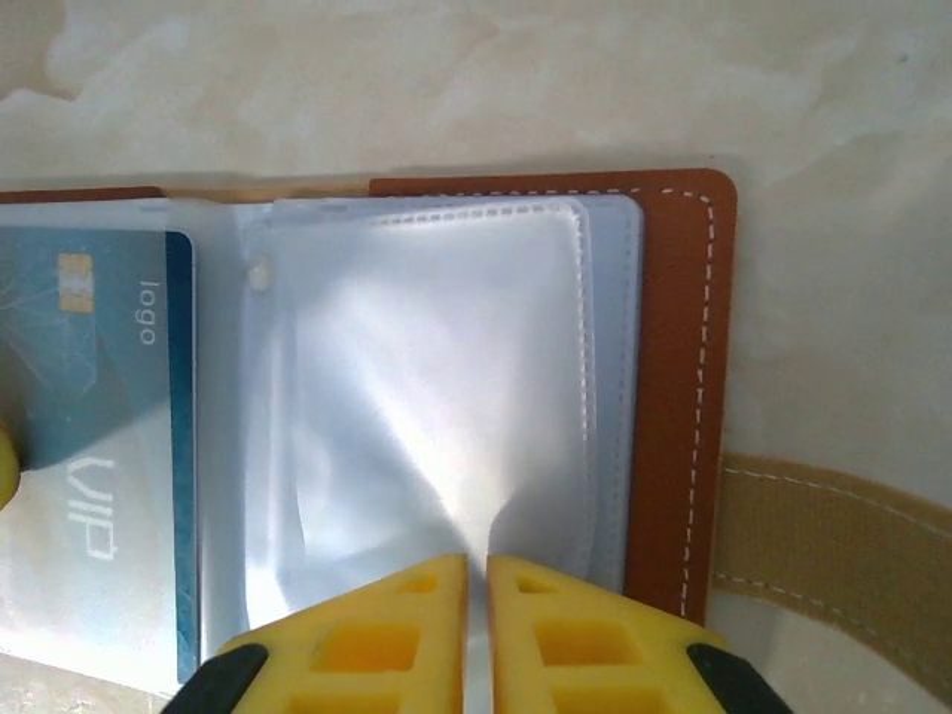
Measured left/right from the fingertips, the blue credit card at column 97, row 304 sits seventy-one millimetres to the left.
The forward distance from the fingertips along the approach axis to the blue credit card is thirty-four millimetres.
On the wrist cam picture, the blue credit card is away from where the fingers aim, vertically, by thirty-five millimetres up.
